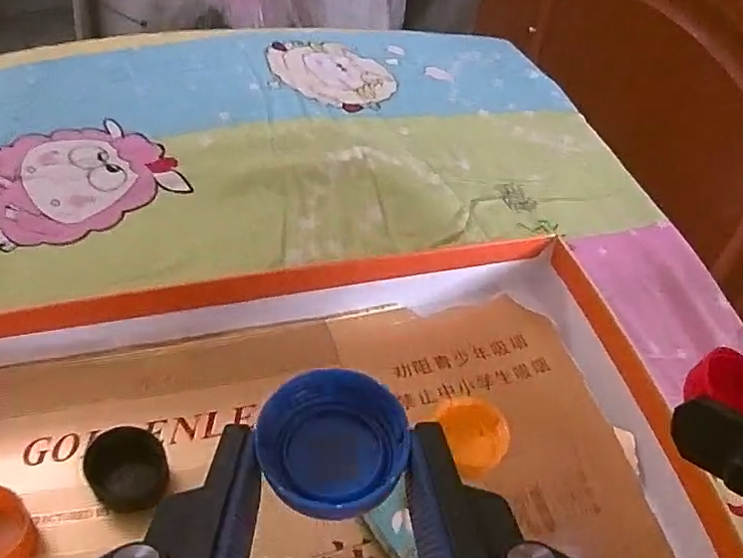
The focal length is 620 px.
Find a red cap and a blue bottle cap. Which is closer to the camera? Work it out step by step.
Red cap: pixel (723, 376), depth ≈ 15.0 cm
Blue bottle cap: pixel (332, 434), depth ≈ 12.6 cm
Compare the depths: 12.6 < 15.0
Closer to the camera: blue bottle cap
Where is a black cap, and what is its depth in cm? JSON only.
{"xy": [127, 467], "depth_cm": 19.8}
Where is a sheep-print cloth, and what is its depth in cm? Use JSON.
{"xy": [70, 172], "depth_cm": 32.4}
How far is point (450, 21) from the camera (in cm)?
139.8
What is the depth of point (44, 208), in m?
0.302
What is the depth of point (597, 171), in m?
0.390
